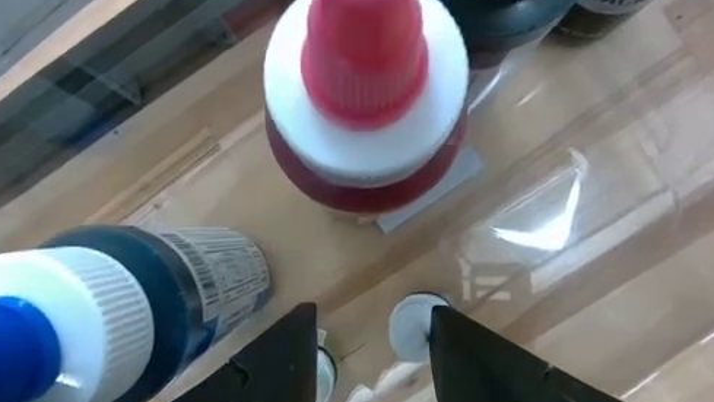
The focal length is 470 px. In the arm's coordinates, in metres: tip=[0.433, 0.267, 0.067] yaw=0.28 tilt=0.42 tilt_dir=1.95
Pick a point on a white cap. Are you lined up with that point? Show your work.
White cap: at (412, 315)
Going straight down, the gripper lands at: (377, 314)
Error right in the picture ≈ 0.010 m
Error up in the picture ≈ 0.000 m
Picture right, in the arm's axes = (cos(yaw), sin(yaw)) = (cos(0.28), sin(0.28)) = (0.961, 0.276)
Picture up, in the arm's axes = (-sin(yaw), cos(yaw)) = (-0.276, 0.961)
Move = error right × picture right + error up × picture up = 0.010 × (0.961, 0.276) + 0.000 × (-0.276, 0.961) = (0.010, 0.003) m
New position = tip + move = (0.433, 0.267) + (0.010, 0.003) = (0.443, 0.270) m
Distance to move = √(0.010² + 0.003²) = 0.010 m
Lined up (within 0.02 m)? 0.010 < 0.02, so yes
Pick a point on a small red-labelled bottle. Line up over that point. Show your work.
Small red-labelled bottle: at (367, 60)
Going straight down, the gripper lands at: (377, 314)
Error right in the picture ≈ -0.005 m
Error up in the picture ≈ 0.035 m
Picture right, in the arm's axes = (cos(yaw), sin(yaw)) = (cos(0.28), sin(0.28)) = (0.961, 0.276)
Picture up, in the arm's axes = (-sin(yaw), cos(yaw)) = (-0.276, 0.961)
Move = error right × picture right + error up × picture up = -0.005 × (0.961, 0.276) + 0.035 × (-0.276, 0.961) = (-0.014, 0.032) m
New position = tip + move = (0.433, 0.267) + (-0.014, 0.032) = (0.419, 0.299) m
Distance to move = √((-0.014)² + 0.032²) = 0.035 m
Lined up before moving (within 0.02 m)? 0.035 ≥ 0.02, so no
